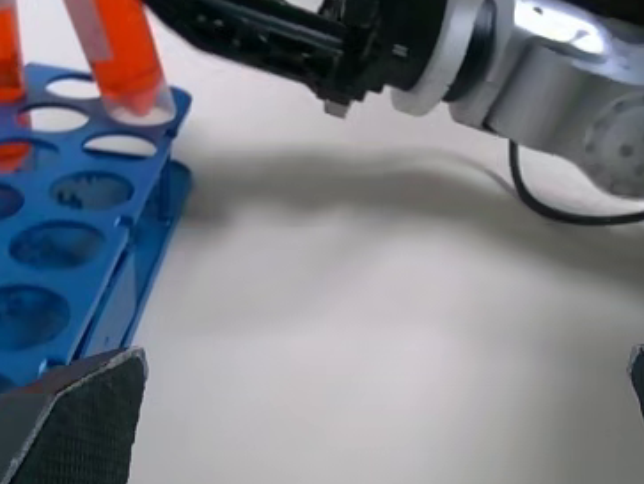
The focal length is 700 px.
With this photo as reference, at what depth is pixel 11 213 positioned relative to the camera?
0.249 m

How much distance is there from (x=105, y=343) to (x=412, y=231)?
0.163 meters

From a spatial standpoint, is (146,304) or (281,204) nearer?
(146,304)

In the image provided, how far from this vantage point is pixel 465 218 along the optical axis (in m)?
0.349

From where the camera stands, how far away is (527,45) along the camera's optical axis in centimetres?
29.3

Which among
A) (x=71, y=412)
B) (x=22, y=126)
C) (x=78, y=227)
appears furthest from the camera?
(x=22, y=126)

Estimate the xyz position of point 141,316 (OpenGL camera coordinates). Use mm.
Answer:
(-68, -28, -262)

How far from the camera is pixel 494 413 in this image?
0.779 ft

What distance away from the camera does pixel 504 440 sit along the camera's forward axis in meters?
0.227

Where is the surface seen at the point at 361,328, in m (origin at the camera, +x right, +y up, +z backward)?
(0.015, -0.034, -0.268)

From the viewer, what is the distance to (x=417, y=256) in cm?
31.5

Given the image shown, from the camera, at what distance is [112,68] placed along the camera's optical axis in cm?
29.0

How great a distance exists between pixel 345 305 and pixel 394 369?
0.128ft

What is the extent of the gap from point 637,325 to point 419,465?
0.132 metres

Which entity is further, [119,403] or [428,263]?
[428,263]

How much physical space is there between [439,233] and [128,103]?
15.1 centimetres

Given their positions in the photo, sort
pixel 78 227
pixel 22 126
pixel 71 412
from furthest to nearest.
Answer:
pixel 22 126, pixel 78 227, pixel 71 412

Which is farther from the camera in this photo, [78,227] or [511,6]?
[511,6]

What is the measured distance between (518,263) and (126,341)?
177 mm

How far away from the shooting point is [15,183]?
24.8 centimetres

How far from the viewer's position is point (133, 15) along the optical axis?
28.2 centimetres

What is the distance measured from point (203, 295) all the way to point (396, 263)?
8.7 cm

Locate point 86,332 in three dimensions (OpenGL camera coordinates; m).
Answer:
(-0.067, -0.026, -0.198)
